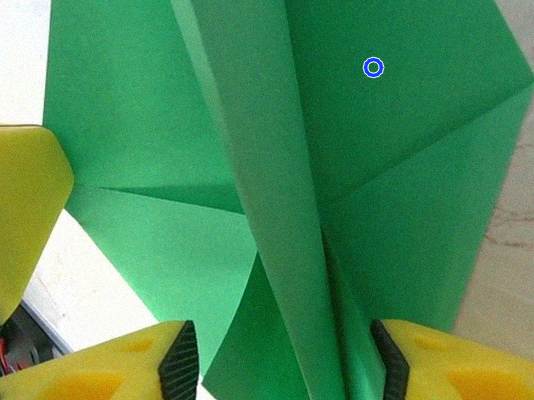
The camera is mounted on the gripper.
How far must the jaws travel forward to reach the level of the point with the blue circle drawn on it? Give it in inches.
0.6 inches

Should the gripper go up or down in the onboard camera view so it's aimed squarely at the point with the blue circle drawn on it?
up

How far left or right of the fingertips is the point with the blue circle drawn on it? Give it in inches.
0.6 inches to the right

